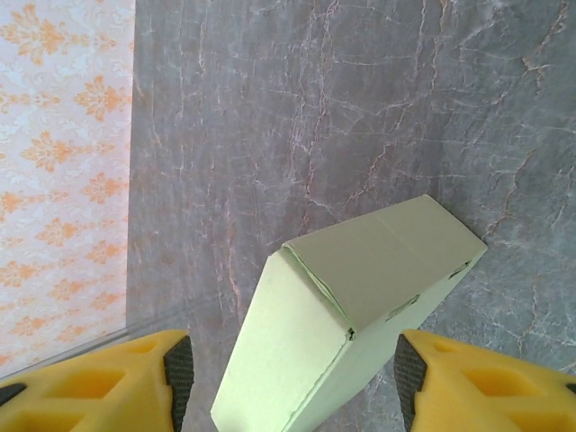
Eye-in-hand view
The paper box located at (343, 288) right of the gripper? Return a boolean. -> true
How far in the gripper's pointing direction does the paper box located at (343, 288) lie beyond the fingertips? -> approximately 2.8cm
